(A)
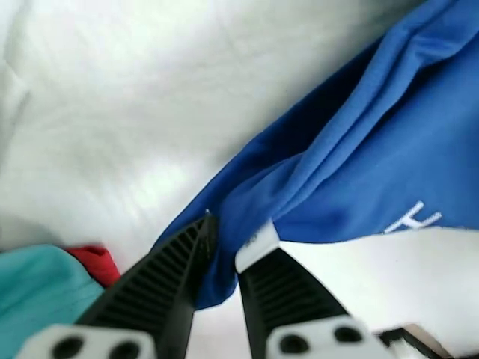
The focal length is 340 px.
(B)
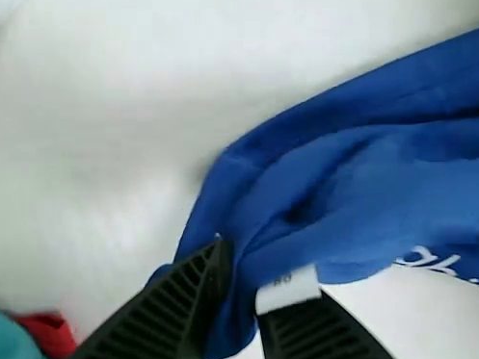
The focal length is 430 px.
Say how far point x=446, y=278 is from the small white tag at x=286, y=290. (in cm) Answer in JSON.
{"result_cm": 12.1}

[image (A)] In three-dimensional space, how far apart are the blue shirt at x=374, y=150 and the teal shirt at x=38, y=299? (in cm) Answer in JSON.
{"result_cm": 17.3}

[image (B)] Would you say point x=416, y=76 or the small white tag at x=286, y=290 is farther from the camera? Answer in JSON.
{"result": "point x=416, y=76"}

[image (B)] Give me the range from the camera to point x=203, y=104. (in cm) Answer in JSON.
{"result_cm": 16.6}

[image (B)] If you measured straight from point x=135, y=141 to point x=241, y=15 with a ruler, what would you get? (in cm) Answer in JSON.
{"result_cm": 6.2}

